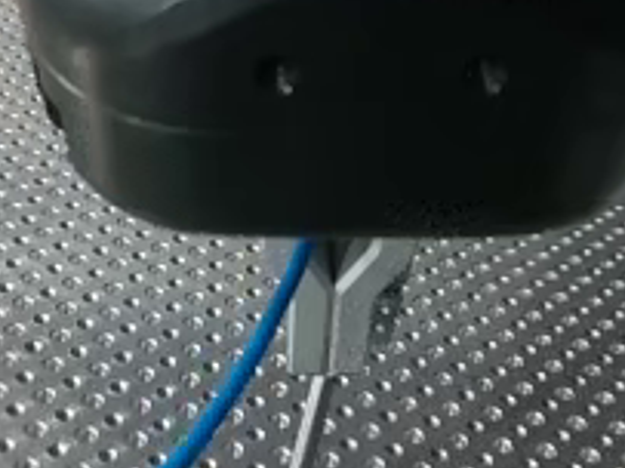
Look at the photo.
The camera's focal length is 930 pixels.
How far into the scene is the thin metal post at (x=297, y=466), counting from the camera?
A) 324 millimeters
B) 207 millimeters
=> A)
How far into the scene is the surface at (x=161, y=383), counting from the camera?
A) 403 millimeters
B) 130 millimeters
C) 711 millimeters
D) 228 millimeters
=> A)
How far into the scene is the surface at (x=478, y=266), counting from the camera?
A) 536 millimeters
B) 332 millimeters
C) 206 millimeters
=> A)
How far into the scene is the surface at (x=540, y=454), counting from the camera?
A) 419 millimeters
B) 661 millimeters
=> A)
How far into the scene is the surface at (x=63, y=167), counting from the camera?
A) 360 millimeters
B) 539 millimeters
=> B)
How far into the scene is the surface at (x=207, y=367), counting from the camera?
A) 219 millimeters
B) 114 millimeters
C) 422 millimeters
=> C)
